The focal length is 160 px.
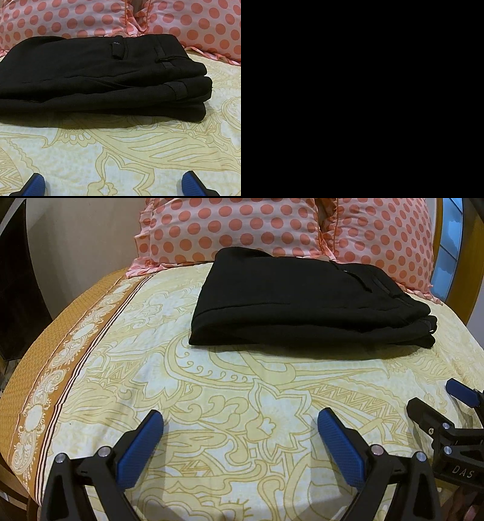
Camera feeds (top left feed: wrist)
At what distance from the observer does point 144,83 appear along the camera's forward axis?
0.517 feet

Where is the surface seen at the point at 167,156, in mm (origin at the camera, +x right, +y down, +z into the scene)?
(38, 45, 121)

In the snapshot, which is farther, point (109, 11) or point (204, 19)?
point (109, 11)

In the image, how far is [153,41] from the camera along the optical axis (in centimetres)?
27.5

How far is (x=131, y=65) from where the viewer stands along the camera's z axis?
203 millimetres

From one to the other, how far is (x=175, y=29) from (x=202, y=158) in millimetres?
330

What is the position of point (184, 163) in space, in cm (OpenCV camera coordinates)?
(5.1, 5.0, 11.6)

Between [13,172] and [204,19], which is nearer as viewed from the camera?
[13,172]

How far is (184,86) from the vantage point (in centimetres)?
14.6

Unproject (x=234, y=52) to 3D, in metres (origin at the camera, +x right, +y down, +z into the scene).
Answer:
(0.290, -0.130, 0.342)

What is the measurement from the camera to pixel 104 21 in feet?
1.243

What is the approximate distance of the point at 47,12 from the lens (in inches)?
14.32

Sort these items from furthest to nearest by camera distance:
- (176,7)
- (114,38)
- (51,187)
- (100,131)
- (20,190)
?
(176,7)
(114,38)
(100,131)
(51,187)
(20,190)

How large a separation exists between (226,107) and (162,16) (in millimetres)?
287

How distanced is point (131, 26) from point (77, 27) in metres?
0.130

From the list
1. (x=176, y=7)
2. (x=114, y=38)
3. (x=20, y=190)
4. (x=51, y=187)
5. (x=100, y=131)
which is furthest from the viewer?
(x=176, y=7)

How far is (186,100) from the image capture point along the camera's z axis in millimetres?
148

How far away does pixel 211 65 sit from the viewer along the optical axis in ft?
1.005

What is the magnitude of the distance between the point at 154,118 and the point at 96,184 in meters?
0.088

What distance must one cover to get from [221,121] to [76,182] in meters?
0.158

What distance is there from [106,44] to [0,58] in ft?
1.144

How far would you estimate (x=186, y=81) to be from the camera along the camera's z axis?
0.150m

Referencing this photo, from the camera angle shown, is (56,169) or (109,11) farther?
(109,11)
